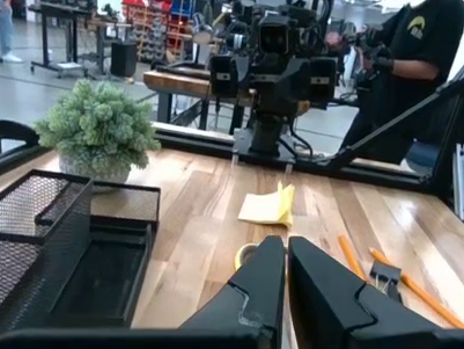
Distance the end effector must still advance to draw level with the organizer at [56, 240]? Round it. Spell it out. Fourteen centimetres.
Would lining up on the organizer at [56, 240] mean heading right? No.
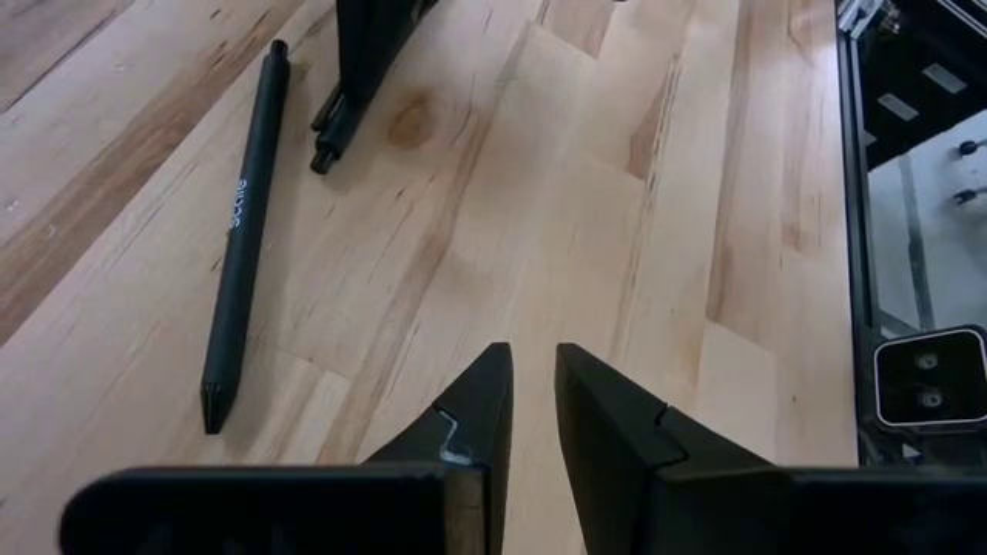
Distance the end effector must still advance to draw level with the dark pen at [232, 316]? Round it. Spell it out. Four centimetres.
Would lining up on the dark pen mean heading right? No.
